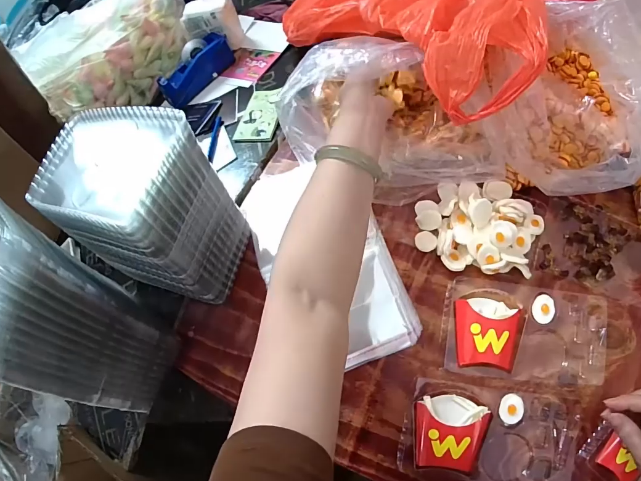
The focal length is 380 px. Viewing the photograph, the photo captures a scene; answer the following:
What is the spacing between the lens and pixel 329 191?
1.115ft

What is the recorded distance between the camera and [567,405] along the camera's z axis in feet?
1.11

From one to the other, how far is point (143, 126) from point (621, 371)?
0.60 meters

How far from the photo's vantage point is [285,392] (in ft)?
0.77

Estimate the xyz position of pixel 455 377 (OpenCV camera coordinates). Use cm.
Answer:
(14.8, 15.6, 39.0)

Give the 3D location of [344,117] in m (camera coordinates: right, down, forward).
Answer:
(0.020, -0.130, 0.390)

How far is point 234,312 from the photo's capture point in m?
0.49

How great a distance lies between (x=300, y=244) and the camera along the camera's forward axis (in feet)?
1.04

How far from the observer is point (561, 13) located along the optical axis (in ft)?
0.98

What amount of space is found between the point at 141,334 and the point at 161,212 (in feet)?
0.50

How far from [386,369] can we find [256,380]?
0.687ft

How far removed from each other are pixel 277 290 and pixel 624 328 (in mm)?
414

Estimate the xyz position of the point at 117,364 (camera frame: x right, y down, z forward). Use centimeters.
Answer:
(-23.7, 12.4, 36.3)

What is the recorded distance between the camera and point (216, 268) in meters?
0.45

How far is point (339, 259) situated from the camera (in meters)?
0.33

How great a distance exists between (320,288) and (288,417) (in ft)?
0.39

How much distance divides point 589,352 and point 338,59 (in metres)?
0.44

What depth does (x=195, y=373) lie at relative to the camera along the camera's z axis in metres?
0.47
